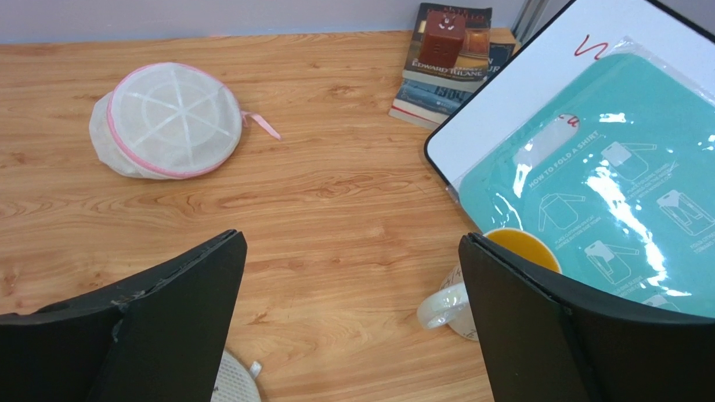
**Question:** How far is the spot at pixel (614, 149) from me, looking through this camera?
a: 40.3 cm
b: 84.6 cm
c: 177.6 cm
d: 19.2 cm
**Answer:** a

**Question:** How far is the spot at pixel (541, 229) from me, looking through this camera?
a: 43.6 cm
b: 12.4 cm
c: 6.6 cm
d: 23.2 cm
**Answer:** a

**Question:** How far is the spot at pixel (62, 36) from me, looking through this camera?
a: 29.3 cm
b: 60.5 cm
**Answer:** b

